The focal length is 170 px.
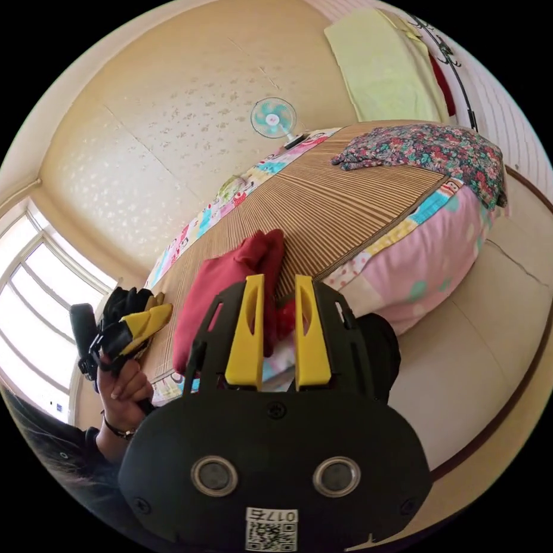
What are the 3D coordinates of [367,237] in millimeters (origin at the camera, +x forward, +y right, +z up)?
(282, 169, 73)

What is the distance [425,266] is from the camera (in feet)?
0.763

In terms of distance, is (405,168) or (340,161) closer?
(405,168)

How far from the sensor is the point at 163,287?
89.2cm

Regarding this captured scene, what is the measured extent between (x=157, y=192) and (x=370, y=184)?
182.5 cm

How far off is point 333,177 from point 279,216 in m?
0.228

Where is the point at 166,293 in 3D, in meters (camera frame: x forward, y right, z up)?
(0.792, -0.589, -0.085)

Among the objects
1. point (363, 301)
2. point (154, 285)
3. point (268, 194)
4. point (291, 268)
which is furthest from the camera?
point (154, 285)

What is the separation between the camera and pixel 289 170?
0.776 m

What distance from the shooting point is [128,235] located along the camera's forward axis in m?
1.451

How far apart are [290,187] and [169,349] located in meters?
0.752

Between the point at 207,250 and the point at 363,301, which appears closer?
the point at 363,301

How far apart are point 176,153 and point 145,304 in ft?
4.594

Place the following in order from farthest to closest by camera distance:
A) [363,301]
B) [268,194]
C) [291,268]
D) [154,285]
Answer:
1. [154,285]
2. [268,194]
3. [291,268]
4. [363,301]

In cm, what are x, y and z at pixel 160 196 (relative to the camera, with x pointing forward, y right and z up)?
(135.8, -116.0, 80.9)

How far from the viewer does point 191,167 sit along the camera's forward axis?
1.297 m

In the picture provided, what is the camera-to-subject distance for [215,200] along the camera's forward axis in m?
1.473

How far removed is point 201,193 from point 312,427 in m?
1.848

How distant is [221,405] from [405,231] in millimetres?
343

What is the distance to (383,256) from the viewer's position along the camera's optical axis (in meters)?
0.249

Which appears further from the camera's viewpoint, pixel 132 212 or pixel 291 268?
pixel 132 212

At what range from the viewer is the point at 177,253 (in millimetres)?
1157

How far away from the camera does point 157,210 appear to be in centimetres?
142.6
